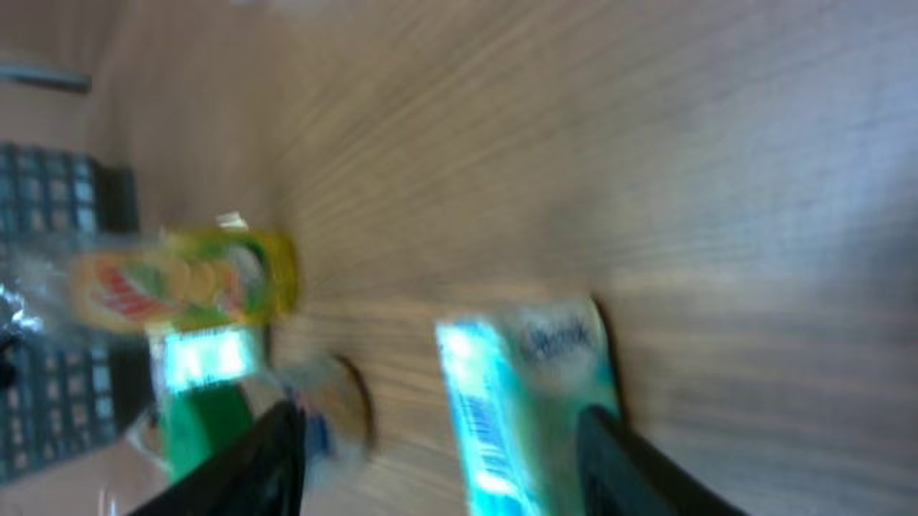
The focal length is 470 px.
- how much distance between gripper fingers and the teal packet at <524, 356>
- It's 1.2 inches.
